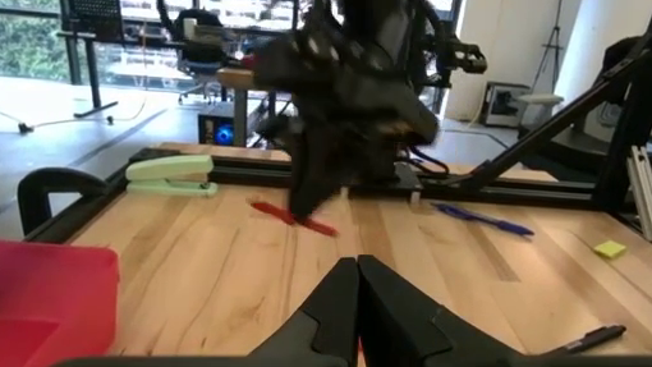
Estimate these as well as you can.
Q: Range to pixel column 4, row 307 in metres?
A: 0.31
Q: Next, the distance between pixel column 42, row 125 and pixel column 610, row 28. Report lengths in metres.
A: 4.87
Q: In this picture, how far from the camera is pixel column 234, row 339 in metres?
A: 0.32
Q: Depth-wise, which is further back, pixel column 492, row 4 or pixel column 42, row 125?
A: pixel column 492, row 4
Q: the depth at pixel column 496, row 142 in metres?
A: 3.96
